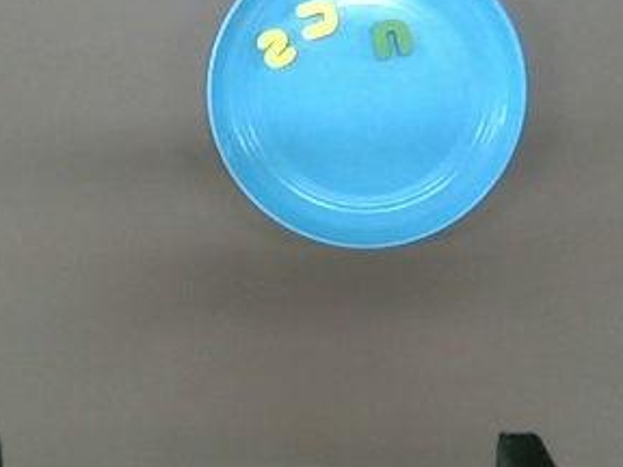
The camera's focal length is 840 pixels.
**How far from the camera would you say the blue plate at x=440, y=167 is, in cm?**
54.1cm

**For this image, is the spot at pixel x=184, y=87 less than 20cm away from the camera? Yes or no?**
no

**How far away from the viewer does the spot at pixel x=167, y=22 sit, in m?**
0.528m

